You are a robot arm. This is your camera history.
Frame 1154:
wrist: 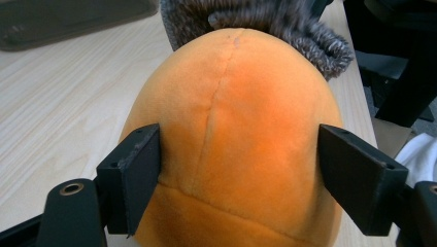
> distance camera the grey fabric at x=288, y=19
Roughly 12.6 cm from the viewpoint.
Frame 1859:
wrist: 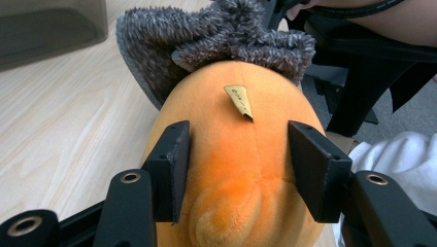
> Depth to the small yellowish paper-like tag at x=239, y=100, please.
The depth is 9.3 cm.
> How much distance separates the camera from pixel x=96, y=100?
Depth: 23.3 cm.
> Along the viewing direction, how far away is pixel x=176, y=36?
About 12.9 cm.
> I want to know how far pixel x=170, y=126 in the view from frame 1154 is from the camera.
It's 8.7 cm away.
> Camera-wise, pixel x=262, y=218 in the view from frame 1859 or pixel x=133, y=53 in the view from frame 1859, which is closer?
Pixel x=262, y=218 in the view from frame 1859 is the nearer one.
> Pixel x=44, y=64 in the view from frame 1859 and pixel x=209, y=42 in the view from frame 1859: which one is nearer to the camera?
It's pixel x=209, y=42 in the view from frame 1859.
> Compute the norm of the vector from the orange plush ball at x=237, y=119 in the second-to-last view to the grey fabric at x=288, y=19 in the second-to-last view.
About 8.0 cm.
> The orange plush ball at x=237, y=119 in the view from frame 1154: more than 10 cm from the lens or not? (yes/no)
No
